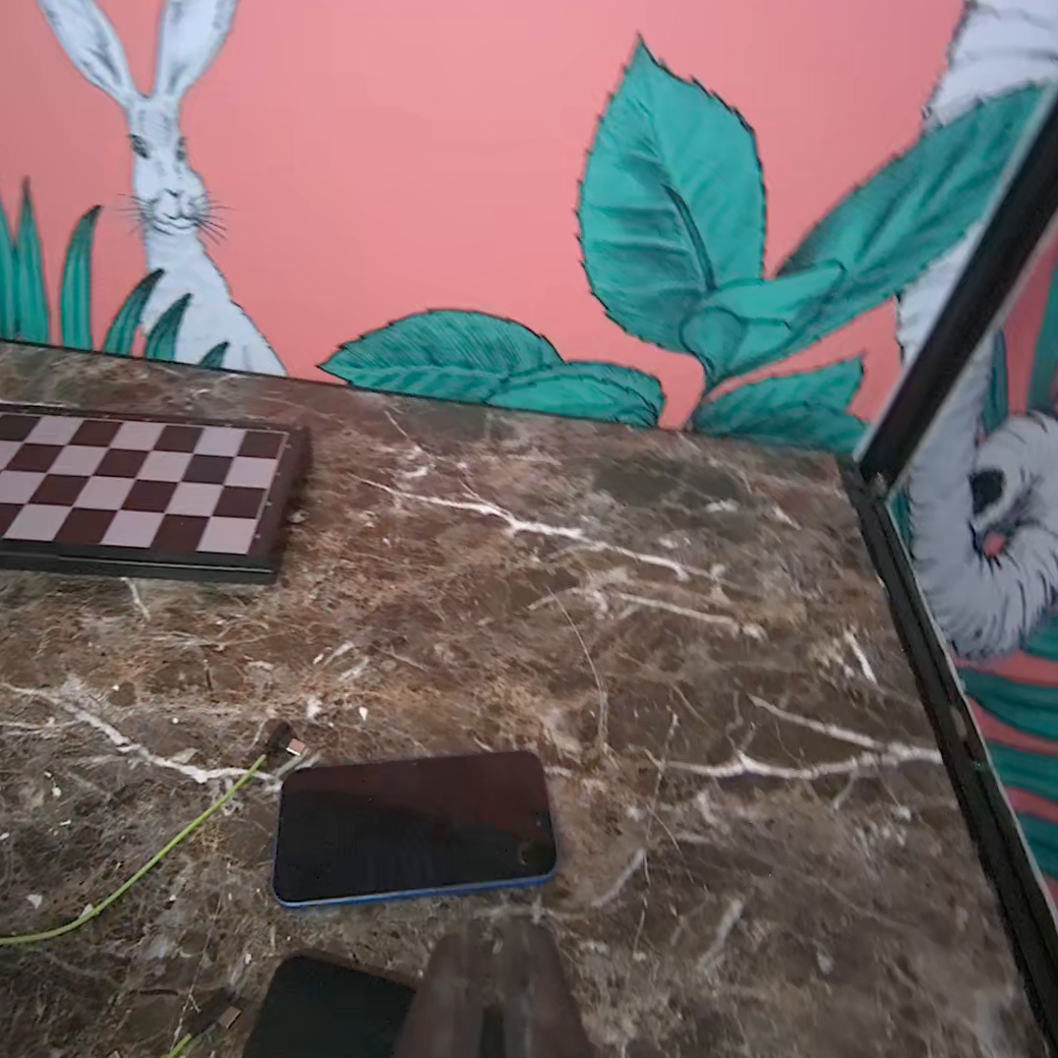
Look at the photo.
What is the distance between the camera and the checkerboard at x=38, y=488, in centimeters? 48.2 centimeters
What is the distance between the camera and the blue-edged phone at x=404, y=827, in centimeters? 36.5 centimeters
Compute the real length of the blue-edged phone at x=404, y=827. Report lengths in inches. 5.8 inches
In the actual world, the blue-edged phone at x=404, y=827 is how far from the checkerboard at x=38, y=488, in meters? 0.348 meters
